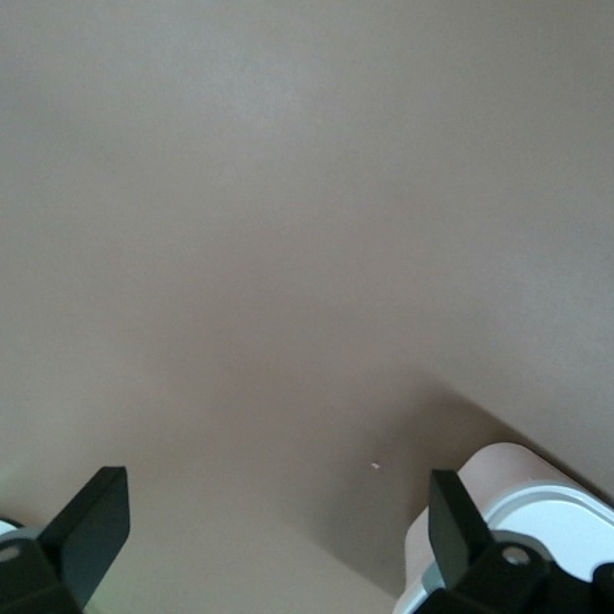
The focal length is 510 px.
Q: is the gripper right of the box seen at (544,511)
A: Nope
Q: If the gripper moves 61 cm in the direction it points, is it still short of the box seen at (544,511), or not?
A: Nope
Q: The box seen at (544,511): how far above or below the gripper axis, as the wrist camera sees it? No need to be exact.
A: 14 cm down
